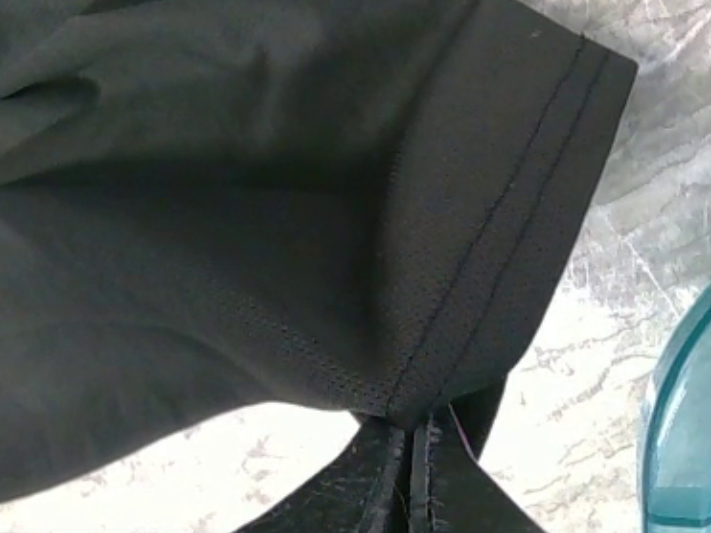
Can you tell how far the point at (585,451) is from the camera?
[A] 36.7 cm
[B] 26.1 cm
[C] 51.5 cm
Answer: B
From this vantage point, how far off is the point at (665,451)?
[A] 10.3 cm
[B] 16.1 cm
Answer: B
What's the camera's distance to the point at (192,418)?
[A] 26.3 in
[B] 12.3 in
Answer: B
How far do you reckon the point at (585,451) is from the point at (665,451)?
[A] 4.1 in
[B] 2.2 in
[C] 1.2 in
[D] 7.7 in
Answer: A
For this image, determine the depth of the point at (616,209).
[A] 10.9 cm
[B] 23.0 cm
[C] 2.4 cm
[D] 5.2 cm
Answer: B
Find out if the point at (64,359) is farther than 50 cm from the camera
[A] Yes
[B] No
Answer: B
